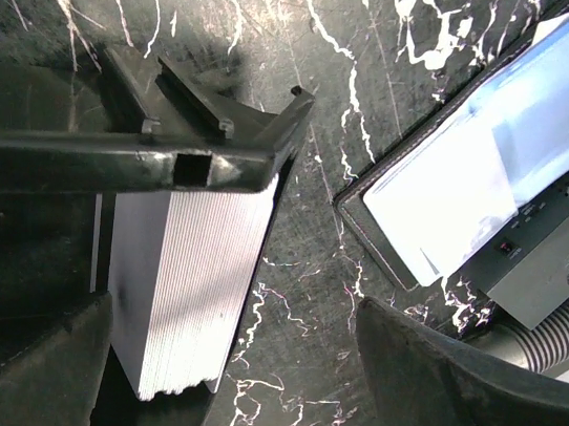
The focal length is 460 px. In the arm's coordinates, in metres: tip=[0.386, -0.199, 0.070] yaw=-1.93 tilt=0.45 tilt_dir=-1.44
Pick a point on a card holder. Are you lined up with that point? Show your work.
Card holder: at (351, 206)
Where the gripper would land: (232, 300)
Offset right in the picture ≈ 0.081 m
Offset up in the picture ≈ -0.012 m (measured parallel to the ground, though from here the point appears above the landing spot)
Picture right, in the arm's axes = (cos(yaw), sin(yaw)) = (cos(-1.93), sin(-1.93)) = (-0.352, -0.936)
Picture up, in the arm's axes = (-sin(yaw), cos(yaw)) = (0.936, -0.352)
Move = offset right × picture right + offset up × picture up = 0.081 × (-0.352, -0.936) + (-0.012) × (0.936, -0.352) = (-0.040, -0.072) m
Target = tip + move = (0.386, -0.199) + (-0.040, -0.072) = (0.346, -0.271) m
Length of the move = √((-0.040)² + (-0.072)²) = 0.082 m
Lined up (within 0.02 m)? 0.082 ≥ 0.02, so no
